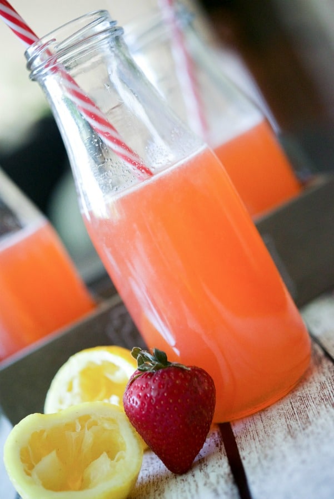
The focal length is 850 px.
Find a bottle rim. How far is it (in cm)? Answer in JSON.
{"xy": [70, 41], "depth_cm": 30.6}
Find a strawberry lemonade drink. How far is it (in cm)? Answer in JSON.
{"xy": [170, 221], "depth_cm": 30.9}
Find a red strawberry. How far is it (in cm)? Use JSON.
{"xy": [170, 407], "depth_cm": 27.8}
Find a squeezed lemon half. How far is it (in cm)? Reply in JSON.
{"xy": [91, 377], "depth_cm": 33.5}
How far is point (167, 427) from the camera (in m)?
0.279
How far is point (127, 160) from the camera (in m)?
0.312
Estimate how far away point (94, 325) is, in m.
0.376
